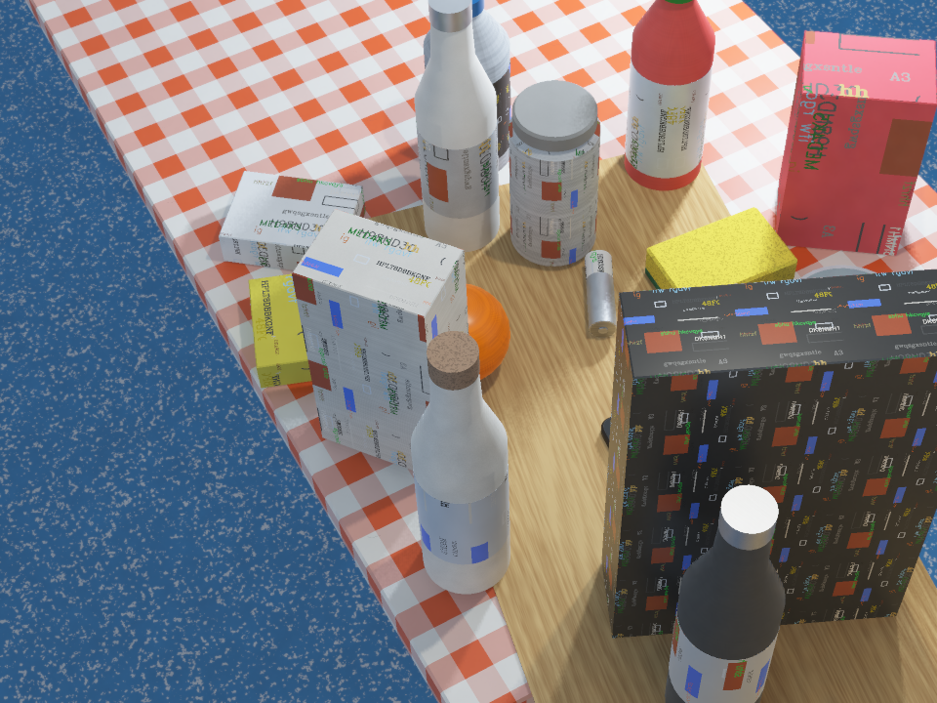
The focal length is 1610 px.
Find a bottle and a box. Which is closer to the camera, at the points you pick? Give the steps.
Bottle: at (729, 607), depth ≈ 89.4 cm
Box: at (855, 141), depth ≈ 116.4 cm
Comparison: 89.4 < 116.4
Closer: bottle
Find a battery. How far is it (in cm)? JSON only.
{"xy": [600, 294], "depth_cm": 121.2}
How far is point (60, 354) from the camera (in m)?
2.386
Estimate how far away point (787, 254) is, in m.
1.219
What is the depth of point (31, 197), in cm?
258.0
